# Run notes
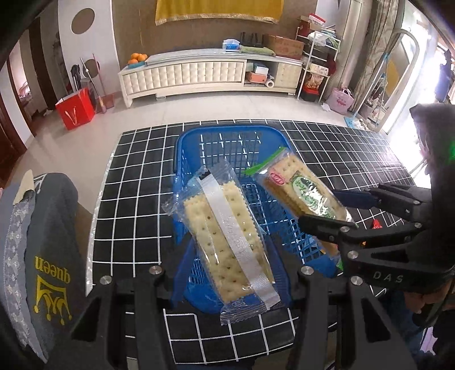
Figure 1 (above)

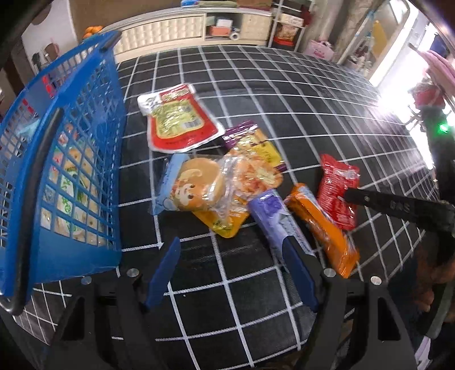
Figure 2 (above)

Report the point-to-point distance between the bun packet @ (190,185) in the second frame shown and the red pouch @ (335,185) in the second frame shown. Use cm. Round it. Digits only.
17
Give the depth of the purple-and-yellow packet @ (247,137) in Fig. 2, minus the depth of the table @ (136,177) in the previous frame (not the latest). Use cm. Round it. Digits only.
-17
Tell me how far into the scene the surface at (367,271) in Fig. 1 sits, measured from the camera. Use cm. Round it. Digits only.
7
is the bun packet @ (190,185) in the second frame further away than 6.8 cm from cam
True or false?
true
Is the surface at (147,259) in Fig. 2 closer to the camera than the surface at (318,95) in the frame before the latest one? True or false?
true
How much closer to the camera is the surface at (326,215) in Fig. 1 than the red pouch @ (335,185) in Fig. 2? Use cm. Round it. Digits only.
4
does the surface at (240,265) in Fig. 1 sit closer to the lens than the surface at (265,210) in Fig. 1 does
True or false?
true
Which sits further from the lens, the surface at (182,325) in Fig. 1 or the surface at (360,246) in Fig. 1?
surface at (182,325) in Fig. 1
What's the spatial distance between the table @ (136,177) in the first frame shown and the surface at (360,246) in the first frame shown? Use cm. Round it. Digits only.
42
